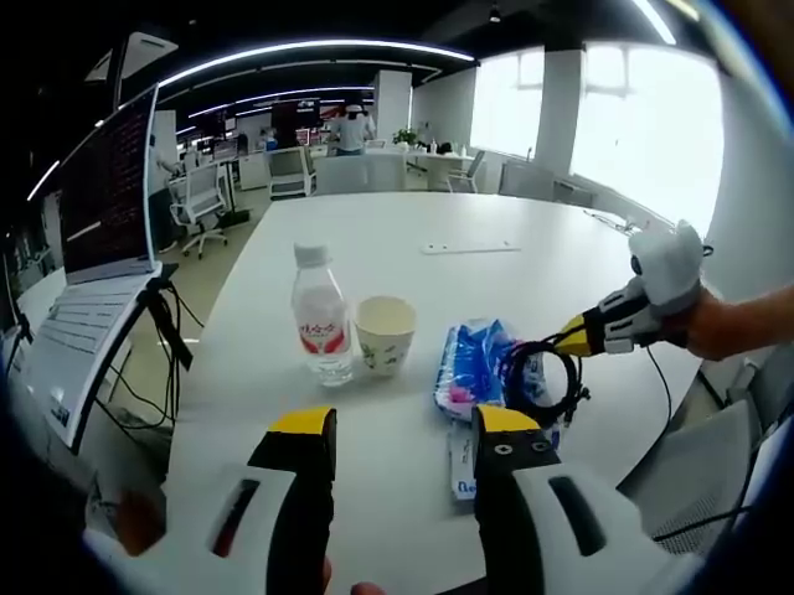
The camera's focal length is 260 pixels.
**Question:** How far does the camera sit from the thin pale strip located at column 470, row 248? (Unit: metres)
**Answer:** 0.639 metres

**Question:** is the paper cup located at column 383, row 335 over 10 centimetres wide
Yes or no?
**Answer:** no

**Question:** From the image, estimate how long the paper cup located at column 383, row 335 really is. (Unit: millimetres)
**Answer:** 96 millimetres

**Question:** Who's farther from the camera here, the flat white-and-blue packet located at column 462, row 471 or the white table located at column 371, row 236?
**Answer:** the white table

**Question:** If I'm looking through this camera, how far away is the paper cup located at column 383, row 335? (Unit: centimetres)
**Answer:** 26.2 centimetres

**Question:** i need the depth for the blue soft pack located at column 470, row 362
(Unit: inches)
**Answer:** 11.9 inches

